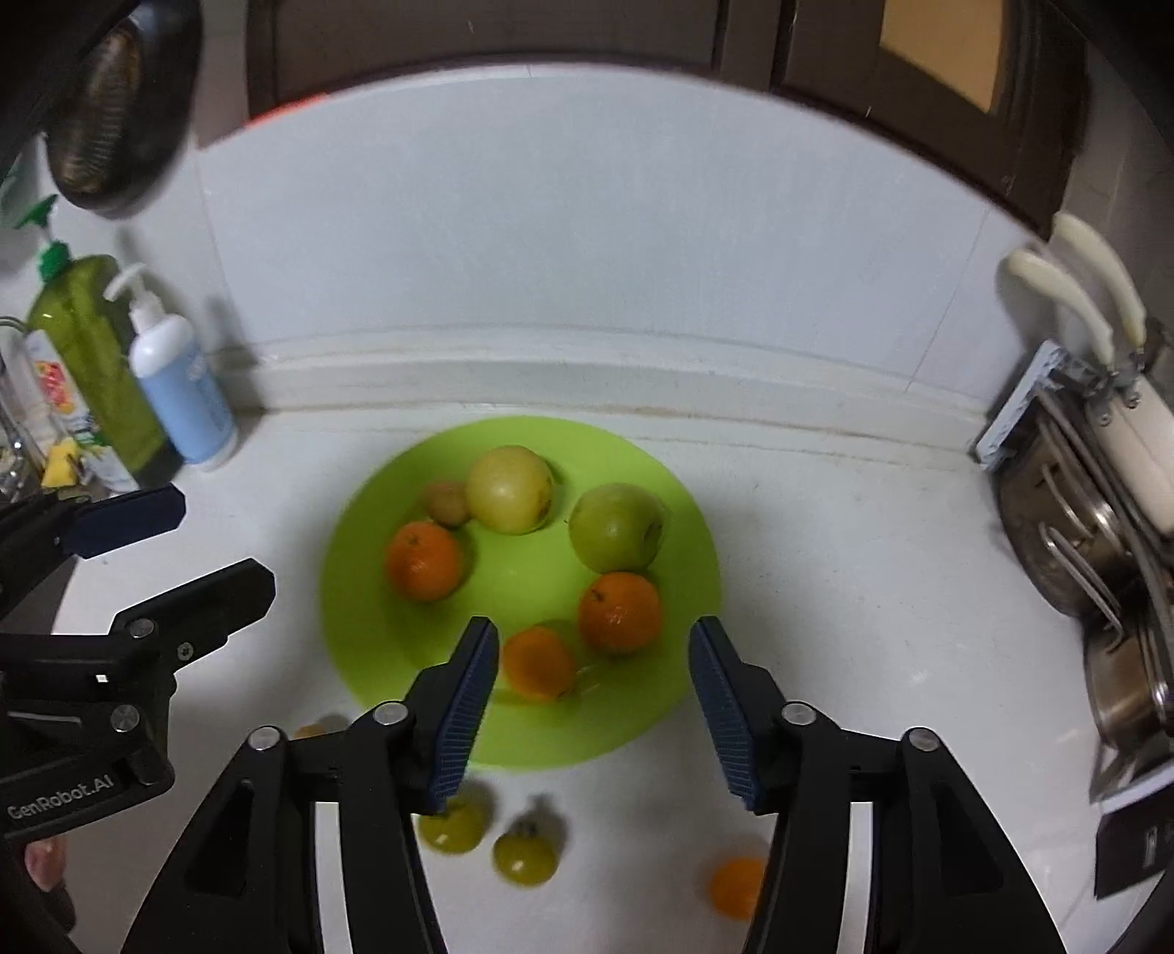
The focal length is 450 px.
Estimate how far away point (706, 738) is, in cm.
20.0
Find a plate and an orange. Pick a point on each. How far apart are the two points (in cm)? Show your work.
Plate: pixel (523, 581), depth ≈ 24.5 cm
Orange: pixel (621, 617), depth ≈ 20.0 cm
Offset across the image ≈ 5.2 cm
Depth offset = 24.5 − 20.0 = 4.5 cm
Total distance = √(offset across the image² + depth offset²) = √(5.2² + 4.5²) = 6.9 cm
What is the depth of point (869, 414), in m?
0.341
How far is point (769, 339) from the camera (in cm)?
30.9
